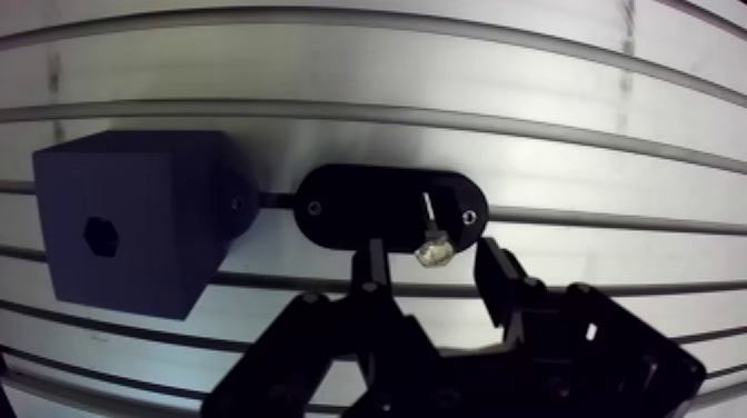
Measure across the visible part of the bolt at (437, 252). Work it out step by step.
Physical size ~ 1.7 cm
Edge pixels: (418, 262), (451, 245)
Size in the image = sqrt((451 - 418)**2 + (262 - 245)**2) = 37 px
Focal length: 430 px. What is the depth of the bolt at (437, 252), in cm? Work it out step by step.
Distance from the camera = focal length * physical size / size in the image = 430 * 1.7 / 37 = 19.8 cm
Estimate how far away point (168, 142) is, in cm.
17.8
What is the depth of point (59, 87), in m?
0.207
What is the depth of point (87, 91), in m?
0.208
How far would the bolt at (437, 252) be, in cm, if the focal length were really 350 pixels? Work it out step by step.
Distance from the camera = focal length * physical size / size in the image = 350 * 1.7 / 37 = 16.1 cm
